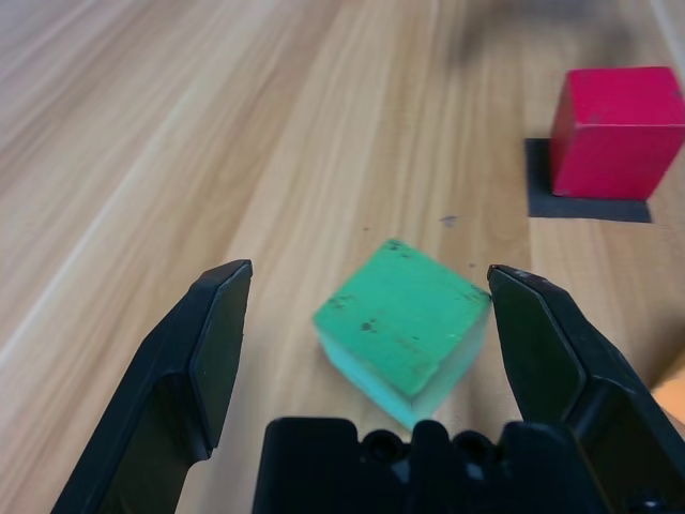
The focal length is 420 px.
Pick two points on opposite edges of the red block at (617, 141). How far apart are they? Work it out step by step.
Real size ≈ 5.4 cm
Edges: (617, 69), (617, 198)
Size in the image = 198 − 69 = 129 px
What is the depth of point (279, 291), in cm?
18.4
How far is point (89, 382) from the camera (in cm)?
17.1
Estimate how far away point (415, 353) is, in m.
0.116
